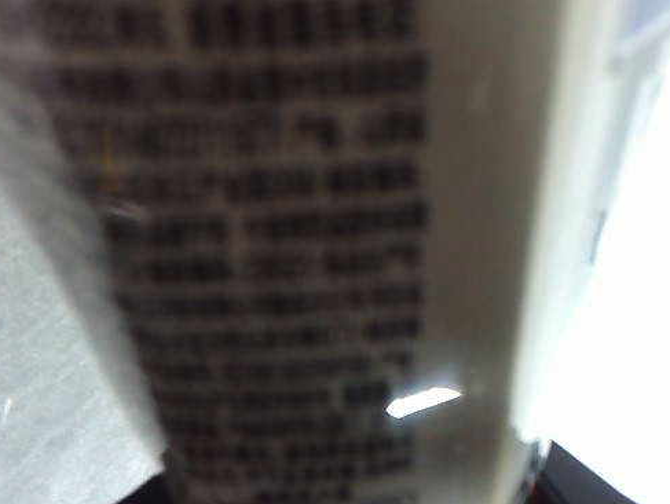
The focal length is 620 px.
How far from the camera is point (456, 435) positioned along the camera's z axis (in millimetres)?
63

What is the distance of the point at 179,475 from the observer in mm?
68

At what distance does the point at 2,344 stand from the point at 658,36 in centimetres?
31.0

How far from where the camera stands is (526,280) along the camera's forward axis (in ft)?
0.51

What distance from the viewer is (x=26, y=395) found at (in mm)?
340

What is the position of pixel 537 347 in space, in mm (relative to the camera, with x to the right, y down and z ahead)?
(57, 27, 171)

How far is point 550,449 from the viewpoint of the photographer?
0.318 ft

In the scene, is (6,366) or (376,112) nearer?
(376,112)

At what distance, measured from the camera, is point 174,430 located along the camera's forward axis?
6.1cm

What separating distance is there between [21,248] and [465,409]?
0.27 meters

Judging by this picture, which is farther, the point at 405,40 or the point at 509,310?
the point at 509,310

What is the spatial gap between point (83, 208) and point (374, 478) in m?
0.04

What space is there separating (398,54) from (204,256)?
0.071 feet

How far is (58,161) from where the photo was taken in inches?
1.99

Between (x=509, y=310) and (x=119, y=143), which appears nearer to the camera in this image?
(x=119, y=143)

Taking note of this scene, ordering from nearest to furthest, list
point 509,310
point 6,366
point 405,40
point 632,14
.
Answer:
1. point 405,40
2. point 509,310
3. point 632,14
4. point 6,366

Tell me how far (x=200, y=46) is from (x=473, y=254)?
2.8 centimetres

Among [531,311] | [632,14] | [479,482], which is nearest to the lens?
[479,482]

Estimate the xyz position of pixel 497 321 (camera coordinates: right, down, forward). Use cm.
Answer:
(1.7, 0.7, 6.4)

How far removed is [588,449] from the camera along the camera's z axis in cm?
68.1

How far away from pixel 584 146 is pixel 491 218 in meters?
0.23

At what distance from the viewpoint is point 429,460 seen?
0.06 meters

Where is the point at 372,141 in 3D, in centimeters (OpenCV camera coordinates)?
(0.3, -0.8, 4.7)
